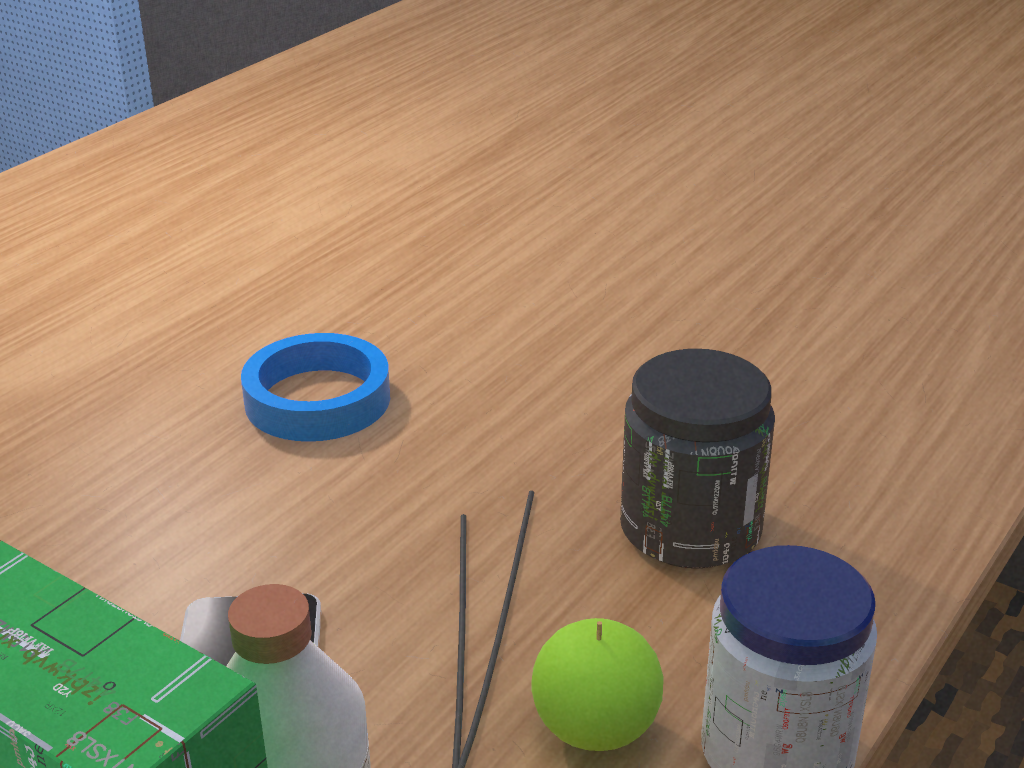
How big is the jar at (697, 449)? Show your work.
Actual size ~ 12.6 cm
Opposite edges: (693, 567), (702, 349)
Size in the image = sqrt((702 - 693)**2 + (567 - 349)**2) = 218 px
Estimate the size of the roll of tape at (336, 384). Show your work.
Actual size ~ 9.6 cm
Opposite edges: (243, 392), (388, 381)
Size in the image = sqrt((388 - 243)**2 + (392 - 381)**2) = 145 px
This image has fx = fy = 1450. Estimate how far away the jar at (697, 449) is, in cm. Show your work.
Distance from the camera = focal length * actual size / size in the image = 1450 * 12.6 / 218 = 83.8 cm
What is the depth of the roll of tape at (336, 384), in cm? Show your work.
Distance from the camera = focal length * actual size / size in the image = 1450 * 9.6 / 145 = 96.0 cm
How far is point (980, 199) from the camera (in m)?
1.25
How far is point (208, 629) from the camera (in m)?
0.79
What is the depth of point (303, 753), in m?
0.55
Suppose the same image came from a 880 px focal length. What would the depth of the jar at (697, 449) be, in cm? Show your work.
Distance from the camera = focal length * actual size / size in the image = 880 * 12.6 / 218 = 50.9 cm
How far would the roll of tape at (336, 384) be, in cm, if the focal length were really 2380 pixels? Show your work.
Distance from the camera = focal length * actual size / size in the image = 2380 * 9.6 / 145 = 157.6 cm
